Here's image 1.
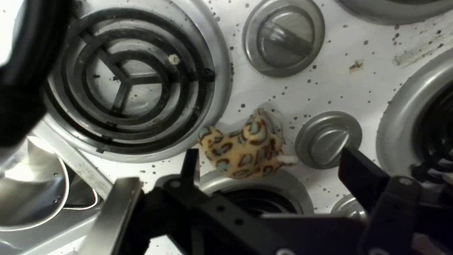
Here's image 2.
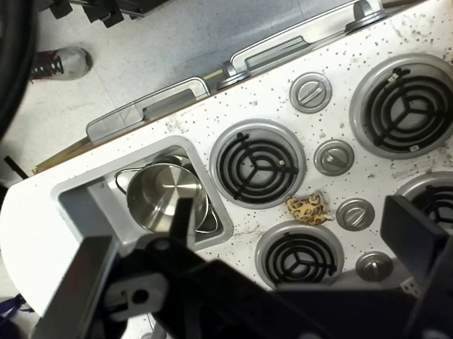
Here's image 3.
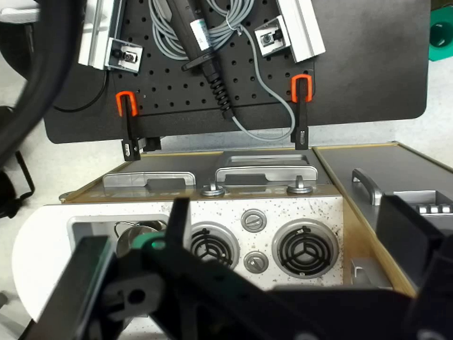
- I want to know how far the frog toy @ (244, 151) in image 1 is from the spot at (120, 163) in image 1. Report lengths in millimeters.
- 106 mm.
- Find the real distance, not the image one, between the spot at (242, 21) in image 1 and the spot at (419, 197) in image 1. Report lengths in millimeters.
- 123 mm.
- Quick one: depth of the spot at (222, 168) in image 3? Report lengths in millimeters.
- 849 mm.
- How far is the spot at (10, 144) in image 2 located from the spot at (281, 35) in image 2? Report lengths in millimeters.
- 1039 mm.
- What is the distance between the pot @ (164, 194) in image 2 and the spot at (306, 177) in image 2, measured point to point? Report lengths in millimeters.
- 220 mm.
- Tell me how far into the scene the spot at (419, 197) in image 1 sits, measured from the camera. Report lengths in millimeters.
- 98 mm.
